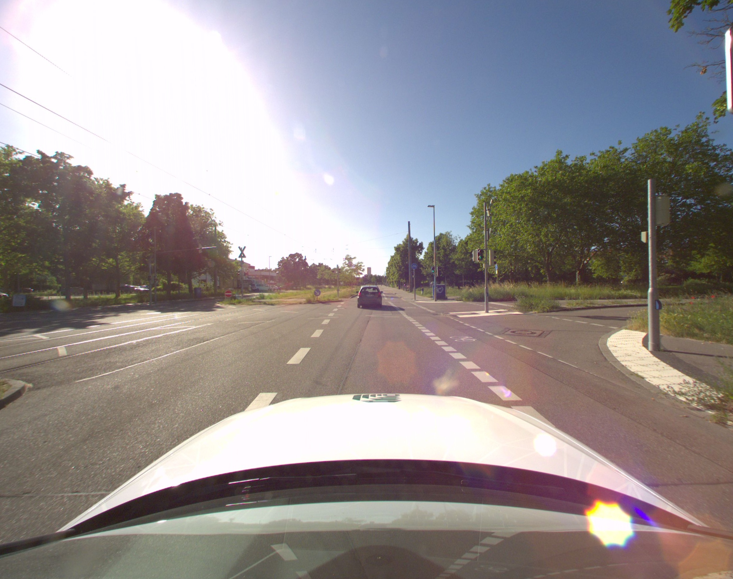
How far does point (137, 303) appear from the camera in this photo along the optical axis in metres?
32.4

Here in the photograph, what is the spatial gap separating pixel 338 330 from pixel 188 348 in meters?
4.44

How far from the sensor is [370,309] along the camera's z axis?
18517 millimetres

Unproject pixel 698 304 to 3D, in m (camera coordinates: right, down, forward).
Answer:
(8.80, 0.39, 7.45)

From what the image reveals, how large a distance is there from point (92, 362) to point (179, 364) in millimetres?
1976

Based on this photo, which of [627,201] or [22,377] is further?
[627,201]

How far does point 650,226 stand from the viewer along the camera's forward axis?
5731mm

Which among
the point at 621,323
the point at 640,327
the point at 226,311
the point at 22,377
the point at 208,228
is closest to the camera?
the point at 22,377

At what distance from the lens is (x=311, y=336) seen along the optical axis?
8.90 meters

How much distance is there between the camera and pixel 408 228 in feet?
157

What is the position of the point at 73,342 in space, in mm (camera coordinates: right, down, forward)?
(-8471, 1506, 8559)

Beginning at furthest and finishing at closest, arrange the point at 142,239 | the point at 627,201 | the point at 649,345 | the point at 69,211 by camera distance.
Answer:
the point at 142,239, the point at 627,201, the point at 69,211, the point at 649,345

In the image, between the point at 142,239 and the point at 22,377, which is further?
the point at 142,239

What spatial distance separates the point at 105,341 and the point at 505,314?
1503cm

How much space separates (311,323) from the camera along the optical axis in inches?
472

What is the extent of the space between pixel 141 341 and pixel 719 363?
11803mm

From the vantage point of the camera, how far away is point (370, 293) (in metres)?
18.6

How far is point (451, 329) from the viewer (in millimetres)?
9770

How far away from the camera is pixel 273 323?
39.7 feet

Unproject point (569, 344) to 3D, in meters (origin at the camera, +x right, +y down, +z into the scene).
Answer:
(4.87, 1.29, 6.83)

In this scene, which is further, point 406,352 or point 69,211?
point 69,211

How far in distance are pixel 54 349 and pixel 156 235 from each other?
33465mm

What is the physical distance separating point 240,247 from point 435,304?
20.8m
